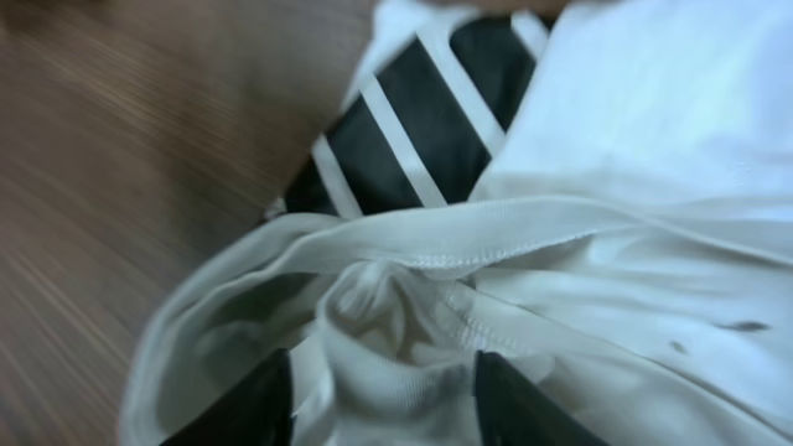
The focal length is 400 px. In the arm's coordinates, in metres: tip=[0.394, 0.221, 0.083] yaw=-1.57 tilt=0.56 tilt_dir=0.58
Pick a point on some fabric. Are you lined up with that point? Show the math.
Fabric: pixel (601, 271)
Where the gripper would land: (449, 314)
Error right in the image ≈ 0.056 m
Error up in the image ≈ 0.019 m
Image right, in the arm's axes = (cos(yaw), sin(yaw)) = (cos(-1.57), sin(-1.57)) = (0.001, -1.000)
Image up, in the arm's axes = (-sin(yaw), cos(yaw)) = (1.000, 0.001)
Move = error right × image right + error up × image up = 0.056 × (0.001, -1.000) + 0.019 × (1.000, 0.001) = (0.019, -0.056) m
Goal = tip + move = (0.394, 0.221) + (0.019, -0.056) = (0.413, 0.165) m
Length of the move = √(0.019² + (-0.056)²) = 0.059 m
Lined up (within 0.02 m)? 0.059 ≥ 0.02, so no
